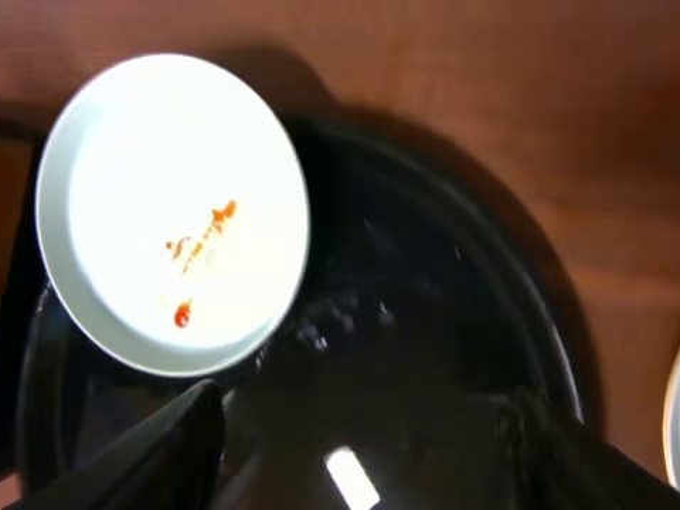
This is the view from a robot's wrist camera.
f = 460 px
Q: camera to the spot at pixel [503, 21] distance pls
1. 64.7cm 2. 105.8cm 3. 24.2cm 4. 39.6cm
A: 3.
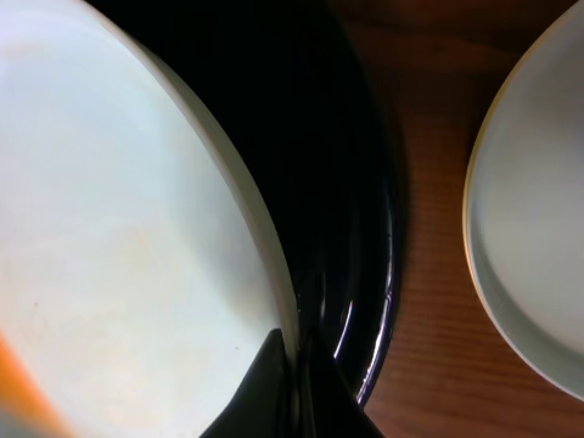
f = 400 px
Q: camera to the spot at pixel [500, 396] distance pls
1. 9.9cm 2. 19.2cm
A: 2.
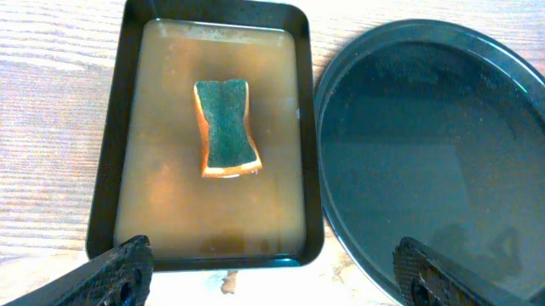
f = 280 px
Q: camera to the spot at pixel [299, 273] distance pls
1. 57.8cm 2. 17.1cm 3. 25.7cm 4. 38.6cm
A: 3.
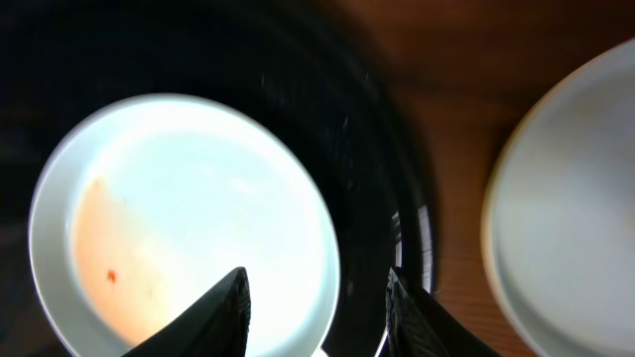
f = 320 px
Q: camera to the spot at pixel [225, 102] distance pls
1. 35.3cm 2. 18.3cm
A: 2.
